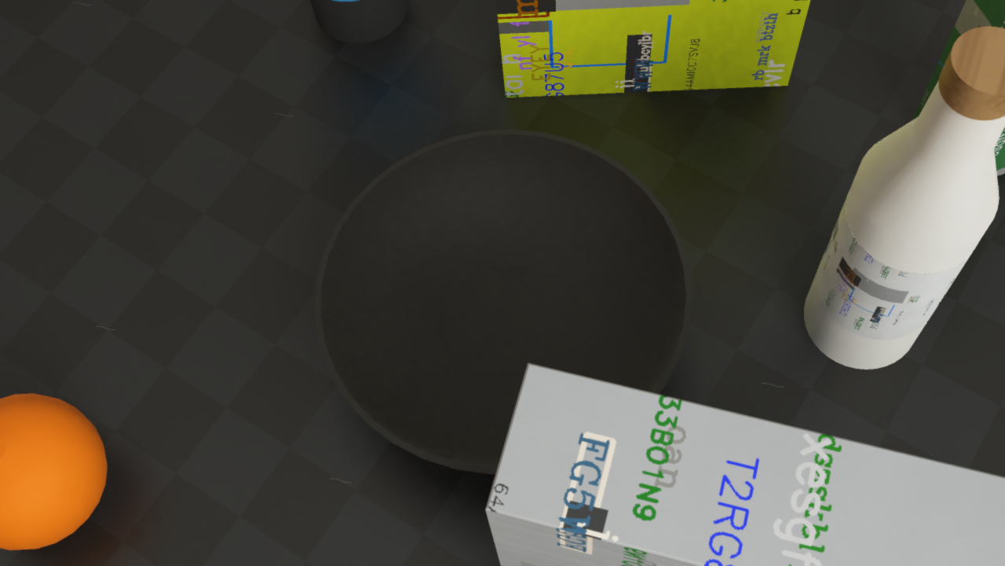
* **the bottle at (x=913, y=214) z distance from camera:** 50.0 cm
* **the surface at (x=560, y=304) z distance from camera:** 65.6 cm
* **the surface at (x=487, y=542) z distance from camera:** 60.6 cm
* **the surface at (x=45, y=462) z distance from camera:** 57.0 cm
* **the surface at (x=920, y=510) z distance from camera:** 39.5 cm
